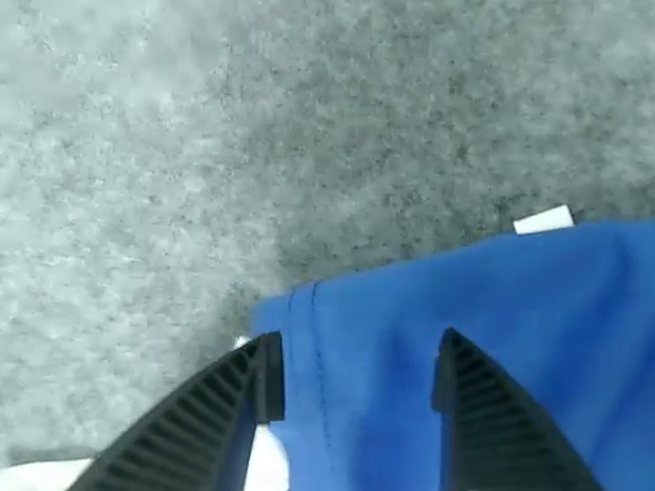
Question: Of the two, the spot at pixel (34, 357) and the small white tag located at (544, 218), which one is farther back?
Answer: The spot at pixel (34, 357)

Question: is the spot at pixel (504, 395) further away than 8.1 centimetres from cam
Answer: Yes

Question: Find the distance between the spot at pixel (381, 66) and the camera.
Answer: 15.9 centimetres

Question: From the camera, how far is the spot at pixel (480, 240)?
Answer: 16.0 centimetres

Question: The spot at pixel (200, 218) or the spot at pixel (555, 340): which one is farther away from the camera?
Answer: The spot at pixel (200, 218)

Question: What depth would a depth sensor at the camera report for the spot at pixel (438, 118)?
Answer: 15.8 centimetres

